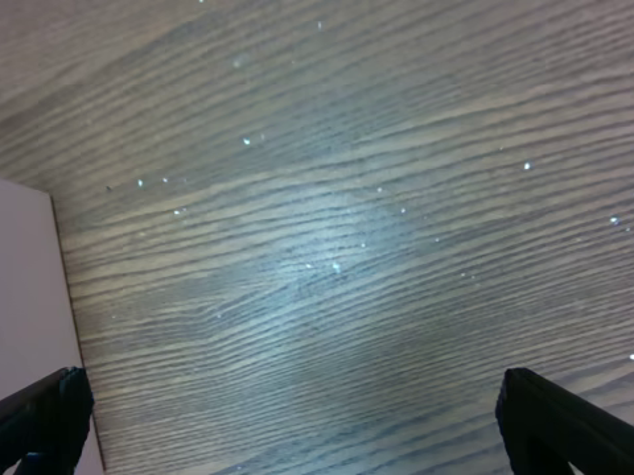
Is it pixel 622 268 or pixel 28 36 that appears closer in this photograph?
pixel 622 268

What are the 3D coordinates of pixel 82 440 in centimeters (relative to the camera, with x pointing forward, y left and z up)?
(9.0, 5.2, -4.5)

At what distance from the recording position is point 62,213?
278 mm

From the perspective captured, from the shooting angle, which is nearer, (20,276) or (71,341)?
(20,276)

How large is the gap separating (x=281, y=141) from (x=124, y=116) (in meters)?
0.11

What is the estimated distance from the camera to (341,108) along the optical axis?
0.891 feet

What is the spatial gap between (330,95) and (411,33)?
0.210 feet

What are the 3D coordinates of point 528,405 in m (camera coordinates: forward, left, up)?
(0.085, -0.041, -0.032)

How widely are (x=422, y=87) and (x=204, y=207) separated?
156 mm

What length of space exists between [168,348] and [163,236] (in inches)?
2.79

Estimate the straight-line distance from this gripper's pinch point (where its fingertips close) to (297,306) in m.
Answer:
0.16

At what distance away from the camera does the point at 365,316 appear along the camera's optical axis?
25.5 cm

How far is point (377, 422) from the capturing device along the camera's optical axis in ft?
0.81

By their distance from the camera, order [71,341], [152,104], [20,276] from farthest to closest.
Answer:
[152,104]
[71,341]
[20,276]

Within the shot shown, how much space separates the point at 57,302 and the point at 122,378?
0.06m

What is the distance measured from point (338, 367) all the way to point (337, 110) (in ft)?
0.52

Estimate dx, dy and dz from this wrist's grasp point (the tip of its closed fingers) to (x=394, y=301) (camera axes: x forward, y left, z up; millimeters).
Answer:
(160, -51, -3)

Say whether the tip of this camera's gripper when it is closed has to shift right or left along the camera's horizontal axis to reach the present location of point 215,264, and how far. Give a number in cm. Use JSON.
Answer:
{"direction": "left", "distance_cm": 5.7}

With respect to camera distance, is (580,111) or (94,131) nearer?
(580,111)

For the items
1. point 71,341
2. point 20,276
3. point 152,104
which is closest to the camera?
point 20,276

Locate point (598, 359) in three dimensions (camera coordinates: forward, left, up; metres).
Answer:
(0.242, -0.153, -0.067)

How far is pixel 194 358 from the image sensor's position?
0.26 meters

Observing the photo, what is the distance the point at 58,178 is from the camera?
28.2 centimetres

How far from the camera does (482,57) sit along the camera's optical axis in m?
0.27

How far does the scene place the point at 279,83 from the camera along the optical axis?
0.909ft

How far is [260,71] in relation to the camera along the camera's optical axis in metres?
0.28

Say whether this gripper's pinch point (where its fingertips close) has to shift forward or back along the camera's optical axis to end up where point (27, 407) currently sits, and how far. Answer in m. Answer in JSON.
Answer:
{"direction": "back", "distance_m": 0.023}
